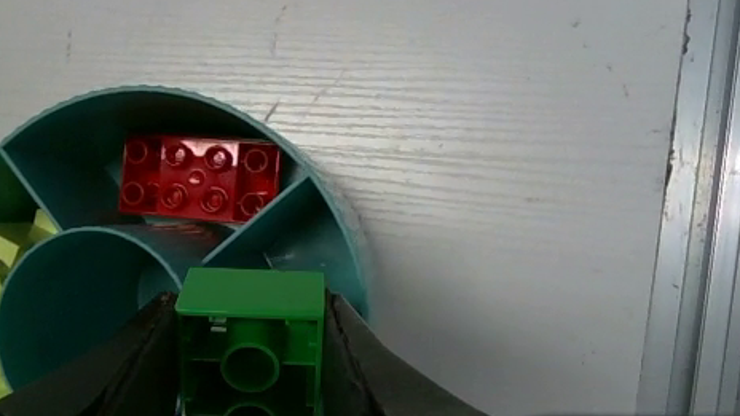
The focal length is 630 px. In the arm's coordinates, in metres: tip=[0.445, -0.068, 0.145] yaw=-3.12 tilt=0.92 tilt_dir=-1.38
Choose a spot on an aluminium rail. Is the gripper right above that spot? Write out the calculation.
Aluminium rail: pixel (726, 164)
Spot straight below the gripper: (253, 306)
Error right in the picture ≈ 0.164 m
Error up in the picture ≈ 0.049 m
Picture right, in the arm's axes = (cos(yaw), sin(yaw)) = (cos(-3.12), sin(-3.12)) = (-1.000, -0.022)
Picture up, in the arm's axes = (-sin(yaw), cos(yaw)) = (0.022, -1.000)
Move = error right × picture right + error up × picture up = 0.164 × (-1.000, -0.022) + 0.049 × (0.022, -1.000) = (-0.163, -0.053) m
Goal = tip + move = (0.445, -0.068) + (-0.163, -0.053) = (0.282, -0.121) m
Distance to move = √((-0.163)² + (-0.053)²) = 0.171 m
Lined up (within 0.02 m)? 0.171 ≥ 0.02, so no
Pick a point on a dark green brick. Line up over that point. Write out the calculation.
Dark green brick: pixel (251, 378)
Spot straight below the gripper: (253, 306)
Error right in the picture ≈ 0.003 m
Error up in the picture ≈ -0.015 m
Picture right, in the arm's axes = (cos(yaw), sin(yaw)) = (cos(-3.12), sin(-3.12)) = (-1.000, -0.022)
Picture up, in the arm's axes = (-sin(yaw), cos(yaw)) = (0.022, -1.000)
Move = error right × picture right + error up × picture up = 0.003 × (-1.000, -0.022) + (-0.015) × (0.022, -1.000) = (-0.003, 0.015) m
Goal = tip + move = (0.445, -0.068) + (-0.003, 0.015) = (0.442, -0.053) m
Distance to move = √((-0.003)² + 0.015²) = 0.015 m
Already lined up (within 0.02 m)? 0.015 < 0.02, so yes
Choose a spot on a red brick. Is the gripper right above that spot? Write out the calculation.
Red brick: pixel (201, 179)
Spot straight below the gripper: (253, 306)
Error right in the picture ≈ -0.041 m
Error up in the picture ≈ 0.040 m
Picture right, in the arm's axes = (cos(yaw), sin(yaw)) = (cos(-3.12), sin(-3.12)) = (-1.000, -0.022)
Picture up, in the arm's axes = (-sin(yaw), cos(yaw)) = (0.022, -1.000)
Move = error right × picture right + error up × picture up = -0.041 × (-1.000, -0.022) + 0.040 × (0.022, -1.000) = (0.042, -0.039) m
Goal = tip + move = (0.445, -0.068) + (0.042, -0.039) = (0.487, -0.107) m
Distance to move = √(0.042² + (-0.039)²) = 0.057 m
Lined up (within 0.02 m)? 0.057 ≥ 0.02, so no
